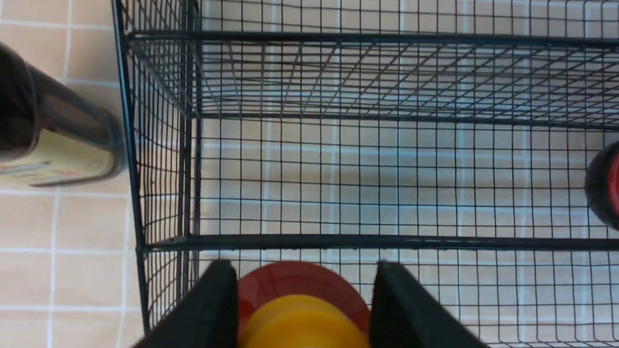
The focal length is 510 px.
What's the distance to the spot at 504,112 from the camera position?
Answer: 15.3 in
What is the distance between the camera and the spot at 298,127?
Answer: 14.7 in
Distance, the spot at 298,127 to the spot at 504,112?
Answer: 6.1 in
Tell me how far into the scene the spot at 385,155 sits, measured from the camera.
Answer: 15.0 in
How far into the scene is the spot at 79,119, counting from the camera?
Answer: 10.5 in
Where along the depth axis is the spot at 540,119, counting from the camera?
Answer: 15.6 in
